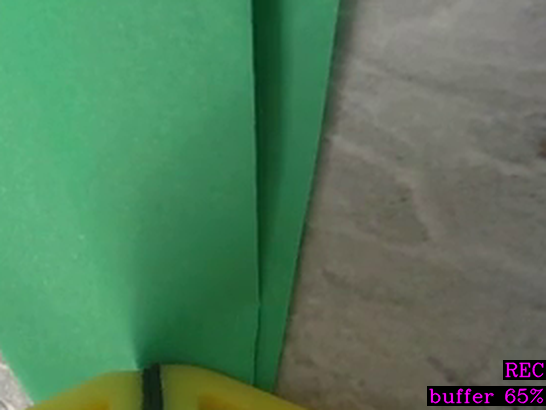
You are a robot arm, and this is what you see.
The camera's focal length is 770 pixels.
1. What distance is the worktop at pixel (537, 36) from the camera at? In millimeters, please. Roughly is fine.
65 millimetres
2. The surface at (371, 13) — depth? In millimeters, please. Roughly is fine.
69 millimetres
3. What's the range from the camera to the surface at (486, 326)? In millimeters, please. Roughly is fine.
78 millimetres
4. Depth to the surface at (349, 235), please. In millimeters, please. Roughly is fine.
79 millimetres
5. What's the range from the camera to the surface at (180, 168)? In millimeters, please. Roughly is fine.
79 millimetres
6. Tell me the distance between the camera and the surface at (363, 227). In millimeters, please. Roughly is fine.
78 millimetres
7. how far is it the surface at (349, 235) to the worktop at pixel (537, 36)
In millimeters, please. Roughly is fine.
26 millimetres
